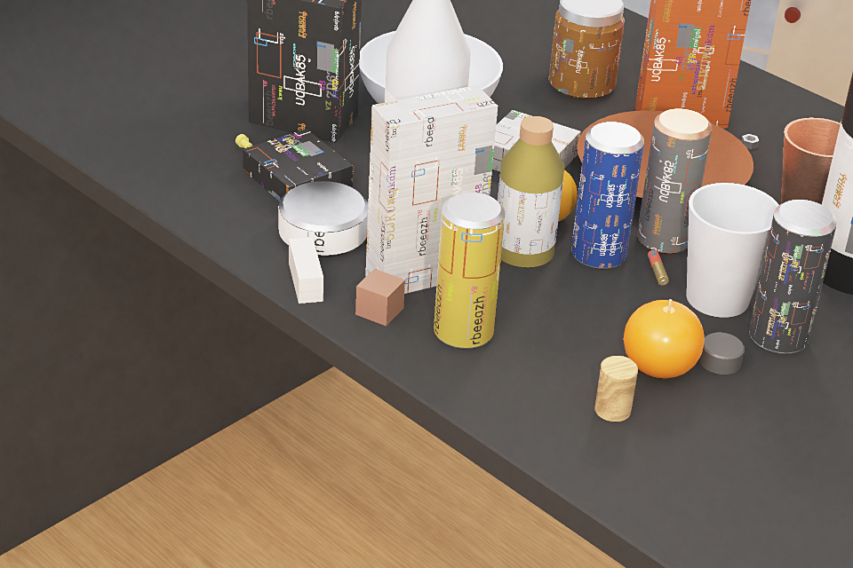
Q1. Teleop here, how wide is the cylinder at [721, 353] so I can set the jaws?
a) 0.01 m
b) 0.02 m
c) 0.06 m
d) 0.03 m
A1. d

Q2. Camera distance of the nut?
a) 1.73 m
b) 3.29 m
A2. a

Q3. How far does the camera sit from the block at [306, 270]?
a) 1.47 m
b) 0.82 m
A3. a

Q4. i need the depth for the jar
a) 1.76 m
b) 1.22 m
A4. a

